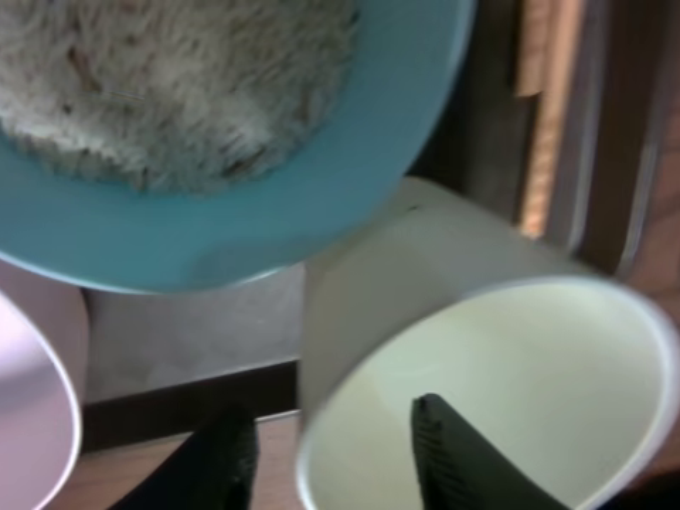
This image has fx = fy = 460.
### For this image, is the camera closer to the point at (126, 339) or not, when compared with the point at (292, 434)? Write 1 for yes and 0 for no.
1

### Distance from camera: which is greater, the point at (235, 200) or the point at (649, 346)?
The point at (235, 200).

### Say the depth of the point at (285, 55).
Approximately 0.118 m.

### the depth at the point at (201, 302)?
About 0.161 m from the camera.

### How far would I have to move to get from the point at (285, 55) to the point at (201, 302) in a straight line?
It's about 0.087 m.

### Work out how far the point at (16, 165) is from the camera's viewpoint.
I'd say 0.106 m.

